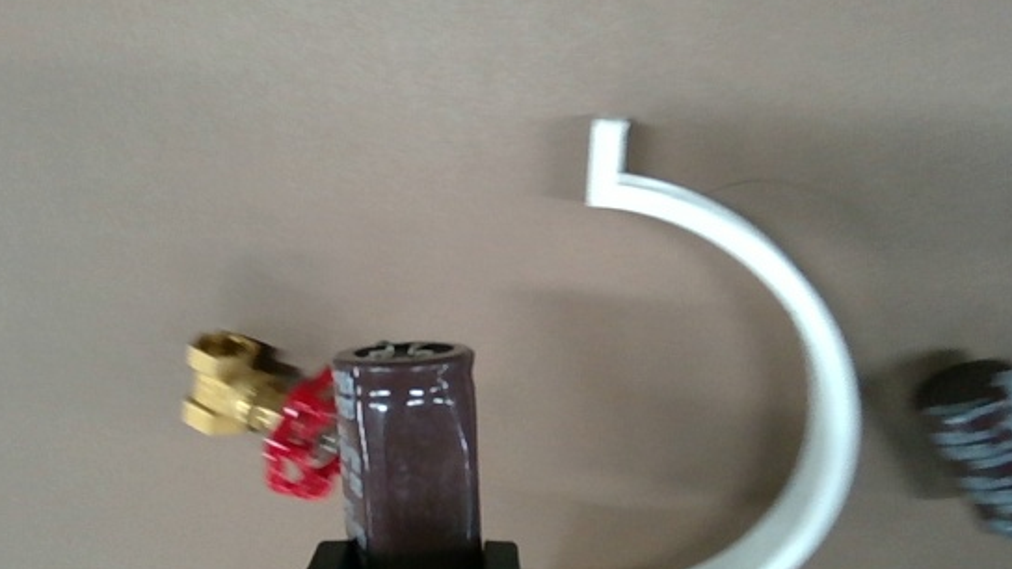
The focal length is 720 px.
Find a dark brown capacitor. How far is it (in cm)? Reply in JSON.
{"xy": [402, 393], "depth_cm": 13.6}
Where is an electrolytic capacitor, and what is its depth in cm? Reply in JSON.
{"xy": [985, 411], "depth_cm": 20.5}
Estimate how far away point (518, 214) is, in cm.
24.8
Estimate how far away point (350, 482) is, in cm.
14.4
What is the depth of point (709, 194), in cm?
23.1
